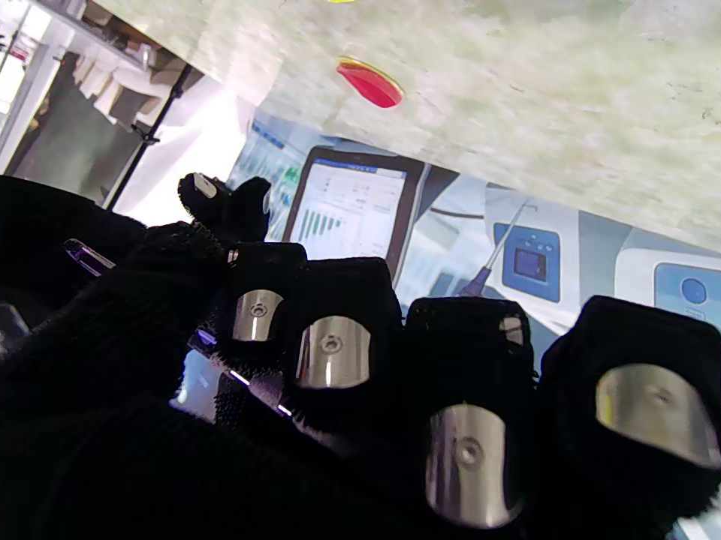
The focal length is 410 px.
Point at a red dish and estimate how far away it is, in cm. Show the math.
Pixel: (369, 82)
Edge pixels: (339, 60), (400, 103)
Apparent size = √((400 − 339)² + (103 − 60)²) = 75 px
Physical size ≈ 8.2 cm
Depth = focal length × physical size / apparent size = 410 × 8.2 / 75 = 44.8 cm
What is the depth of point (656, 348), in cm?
6.1
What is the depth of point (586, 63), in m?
0.253
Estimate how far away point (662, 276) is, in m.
0.522
